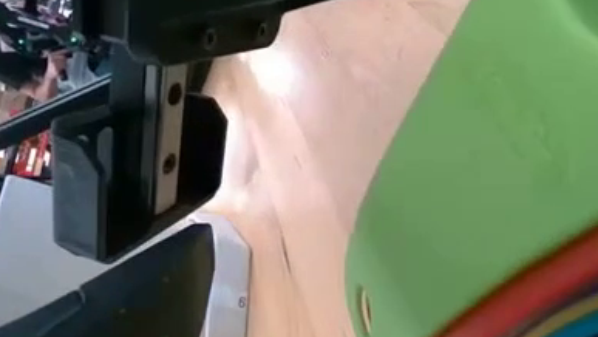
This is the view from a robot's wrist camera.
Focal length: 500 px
<question>Depth estimate for pixel (254,138), please.</question>
<answer>~36.0 centimetres.</answer>
<question>does pixel (207,141) sit closer to the lens than pixel (311,133) does</question>
<answer>Yes.</answer>
<question>Give me the depth of pixel (79,0).</question>
<answer>~11.0 centimetres.</answer>
